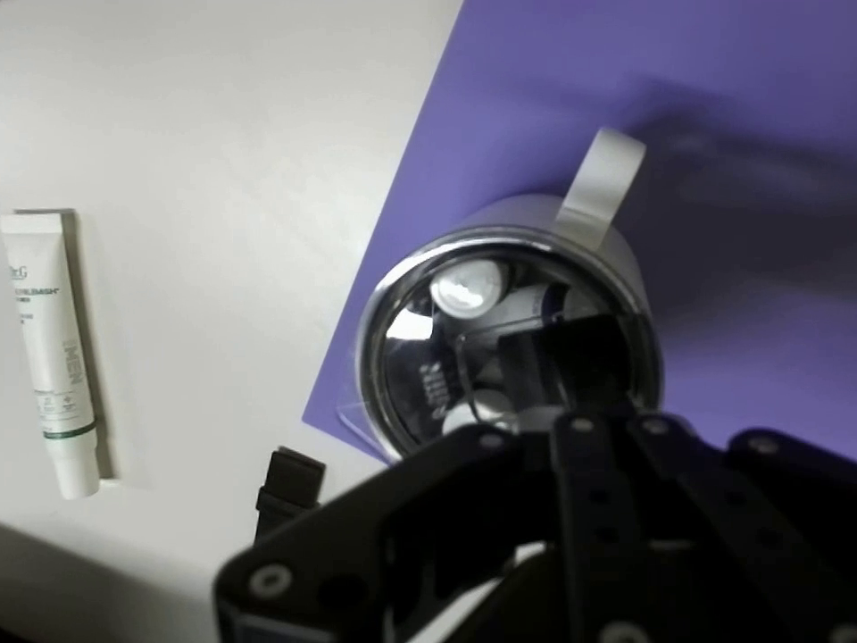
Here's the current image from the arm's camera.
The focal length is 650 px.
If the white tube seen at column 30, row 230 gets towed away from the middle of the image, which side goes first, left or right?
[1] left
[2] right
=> 1
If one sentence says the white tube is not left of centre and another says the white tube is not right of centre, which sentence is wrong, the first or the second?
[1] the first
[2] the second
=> 1
